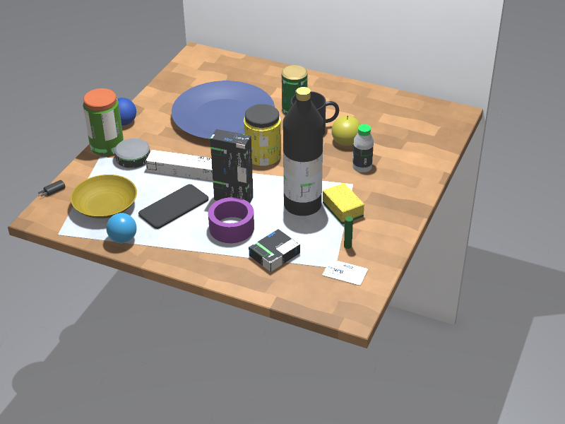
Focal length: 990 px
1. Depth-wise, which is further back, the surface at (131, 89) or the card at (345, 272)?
The surface at (131, 89)
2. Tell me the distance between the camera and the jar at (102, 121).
7.7 ft
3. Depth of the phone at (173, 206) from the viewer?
7.5 ft
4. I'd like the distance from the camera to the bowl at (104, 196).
7.6 ft
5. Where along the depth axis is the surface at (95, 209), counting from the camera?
7.5 ft
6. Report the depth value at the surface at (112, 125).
7.8 ft
